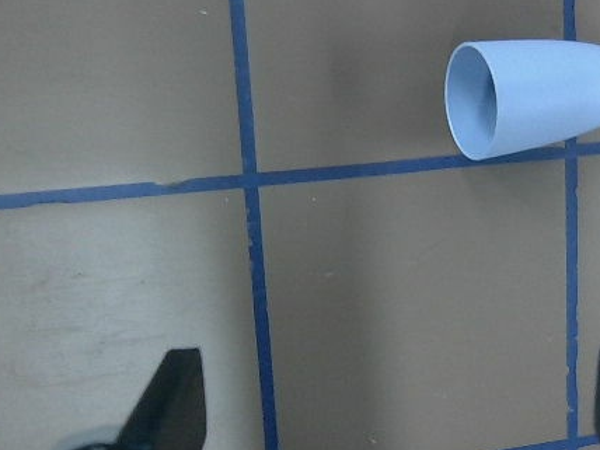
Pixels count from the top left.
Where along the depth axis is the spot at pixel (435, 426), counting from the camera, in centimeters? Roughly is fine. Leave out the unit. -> 51
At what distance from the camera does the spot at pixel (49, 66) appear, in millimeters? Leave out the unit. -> 437
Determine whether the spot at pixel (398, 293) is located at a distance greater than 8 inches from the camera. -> yes
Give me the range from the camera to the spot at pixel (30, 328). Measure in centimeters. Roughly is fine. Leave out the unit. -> 46
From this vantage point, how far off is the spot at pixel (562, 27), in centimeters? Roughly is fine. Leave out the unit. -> 47
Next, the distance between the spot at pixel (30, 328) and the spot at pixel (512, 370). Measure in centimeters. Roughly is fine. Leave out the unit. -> 36
